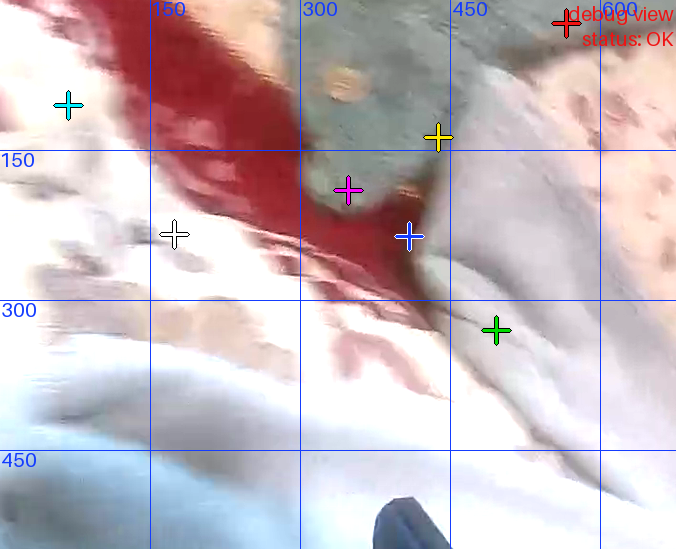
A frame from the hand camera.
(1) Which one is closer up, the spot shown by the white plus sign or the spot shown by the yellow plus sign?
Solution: Of the spot shown by the white plus sign and the spot shown by the yellow plus sign, the lower depth value goes to the spot shown by the white plus sign.
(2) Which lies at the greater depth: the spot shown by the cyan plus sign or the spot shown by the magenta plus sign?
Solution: Between the spot shown by the cyan plus sign and the spot shown by the magenta plus sign, the one lying at greater depth is the spot shown by the magenta plus sign.
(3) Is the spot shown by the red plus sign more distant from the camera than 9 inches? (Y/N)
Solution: Y.
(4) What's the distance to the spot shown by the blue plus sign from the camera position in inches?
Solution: Relative to the camera, the spot shown by the blue plus sign sits at a depth of 17.1 inches.
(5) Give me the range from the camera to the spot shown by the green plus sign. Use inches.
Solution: From the lens, the spot shown by the green plus sign is about 14.9 inches away.
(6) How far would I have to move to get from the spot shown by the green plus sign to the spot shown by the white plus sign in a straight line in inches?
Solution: A straight line from the spot shown by the green plus sign to the spot shown by the white plus sign would be 8.4 inches long.
